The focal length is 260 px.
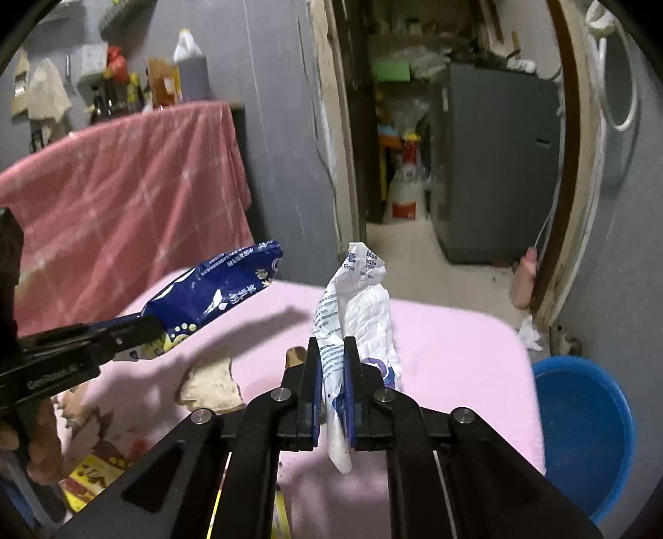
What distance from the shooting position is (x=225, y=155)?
50.7cm

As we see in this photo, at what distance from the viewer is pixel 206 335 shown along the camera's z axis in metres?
0.22

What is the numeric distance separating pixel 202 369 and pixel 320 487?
0.14 metres

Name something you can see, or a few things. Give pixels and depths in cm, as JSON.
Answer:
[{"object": "torn scrap", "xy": [211, 385], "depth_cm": 17.4}]

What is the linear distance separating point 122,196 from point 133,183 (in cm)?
2.8

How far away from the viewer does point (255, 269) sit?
182 mm

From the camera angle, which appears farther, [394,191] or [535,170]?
[394,191]

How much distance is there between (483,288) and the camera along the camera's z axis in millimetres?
918

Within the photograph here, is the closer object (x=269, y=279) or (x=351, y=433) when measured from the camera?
(x=351, y=433)

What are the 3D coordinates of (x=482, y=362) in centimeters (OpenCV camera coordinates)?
(11.6, 7.0, 16.4)

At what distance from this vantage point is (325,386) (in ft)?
0.35

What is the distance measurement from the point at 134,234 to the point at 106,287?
0.10 meters

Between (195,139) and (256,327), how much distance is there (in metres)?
0.41

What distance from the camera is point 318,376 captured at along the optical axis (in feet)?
0.30

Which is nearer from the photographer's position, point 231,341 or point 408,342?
point 408,342

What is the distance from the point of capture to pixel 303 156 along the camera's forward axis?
0.60 meters

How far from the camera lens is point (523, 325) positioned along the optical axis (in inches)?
27.87

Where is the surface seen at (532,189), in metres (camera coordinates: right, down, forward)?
(0.811, -0.329, 0.771)
